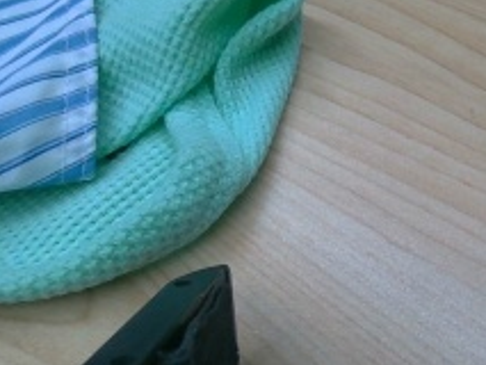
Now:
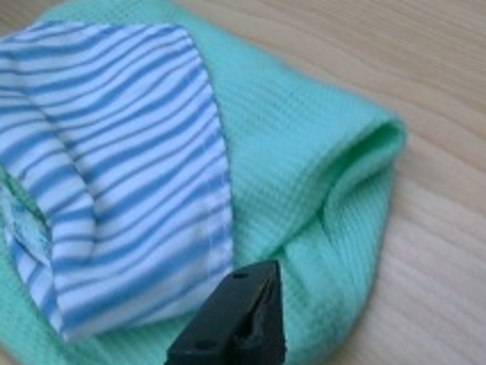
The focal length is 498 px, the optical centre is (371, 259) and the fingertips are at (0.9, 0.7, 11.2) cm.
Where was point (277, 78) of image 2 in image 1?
out of view
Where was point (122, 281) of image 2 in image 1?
out of view
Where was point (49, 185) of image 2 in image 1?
out of view
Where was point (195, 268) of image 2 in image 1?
[43, 129]
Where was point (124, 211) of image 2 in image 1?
out of view
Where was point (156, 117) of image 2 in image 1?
out of view
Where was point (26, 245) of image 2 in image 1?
out of view
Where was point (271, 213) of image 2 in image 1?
[146, 75]
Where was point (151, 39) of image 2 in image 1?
out of view
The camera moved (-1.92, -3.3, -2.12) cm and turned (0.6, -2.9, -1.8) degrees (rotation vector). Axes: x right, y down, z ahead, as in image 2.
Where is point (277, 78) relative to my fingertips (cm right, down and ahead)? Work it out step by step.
Same point in image 1: out of view, so can't triangulate
Depth by eye: about 16.7 cm
Right of the camera = (x - centre x) * depth / focal length = (277 - 371) * 16.7 / 498 = -3.2 cm
Down from the camera = (y - centre y) * depth / focal length = (78 - 259) * 16.7 / 498 = -6.1 cm
From the fingertips = (right, down, depth) - fingertips = (-3.2, -6.1, 16.7) - (0.9, 0.7, 11.2) = (-4.1, -6.8, 5.5) cm
Would the fingertips close on that exact spot? no
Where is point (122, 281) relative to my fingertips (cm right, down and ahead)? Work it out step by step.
Same point in image 1: out of view, so can't triangulate
Depth by eye: about 12.9 cm
Right of the camera = (x - centre x) * depth / focal length = (122 - 371) * 12.9 / 498 = -6.5 cm
Down from the camera = (y - centre y) * depth / focal length = (281 - 259) * 12.9 / 498 = 0.6 cm
From the fingertips = (right, down, depth) - fingertips = (-6.5, 0.6, 12.9) - (0.9, 0.7, 11.2) = (-7.4, -0.1, 1.7) cm
Would the fingertips close on that exact spot? no
